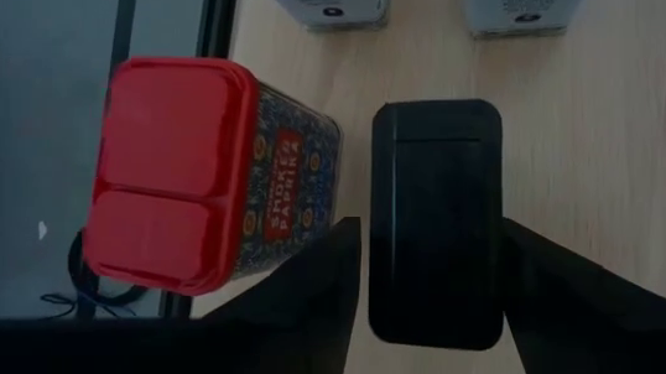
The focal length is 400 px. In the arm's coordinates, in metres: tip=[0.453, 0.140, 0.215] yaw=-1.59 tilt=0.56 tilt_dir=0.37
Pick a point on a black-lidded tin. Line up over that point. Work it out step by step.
Black-lidded tin: pixel (435, 224)
Where the gripper would land: (428, 236)
Offset right in the image ≈ 0.005 m
Offset up in the image ≈ 0.003 m
Image right, in the arm's axes = (cos(yaw), sin(yaw)) = (cos(-1.59), sin(-1.59)) = (-0.019, -1.000)
Image up, in the arm's axes = (-sin(yaw), cos(yaw)) = (1.000, -0.019)
Move = offset right * image right + offset up * image up = 0.005 * (-0.019, -1.000) + 0.003 * (1.000, -0.019) = (0.003, -0.005) m
Target = tip + move = (0.453, 0.140) + (0.003, -0.005) = (0.456, 0.135) m
Distance to move = sqrt(0.003^2 + (-0.005)^2) = 0.006 m
Lined up before the move (within 0.02 m)? 0.006 < 0.02, so yes
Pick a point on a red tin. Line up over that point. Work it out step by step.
Red tin: pixel (196, 175)
Where the gripper would land: (428, 236)
Offset right in the image ≈ -0.060 m
Offset up in the image ≈ 0.017 m
Image right, in the arm's axes = (cos(yaw), sin(yaw)) = (cos(-1.59), sin(-1.59)) = (-0.019, -1.000)
Image up, in the arm's axes = (-sin(yaw), cos(yaw)) = (1.000, -0.019)
Move = offset right * image right + offset up * image up = -0.060 * (-0.019, -1.000) + 0.017 * (1.000, -0.019) = (0.018, 0.060) m
Target = tip + move = (0.453, 0.140) + (0.018, 0.060) = (0.471, 0.200) m
Distance to move = sqrt(0.018^2 + 0.060^2) = 0.063 m
Lined up before the move (within 0.02 m)? 0.063 >= 0.02, so no
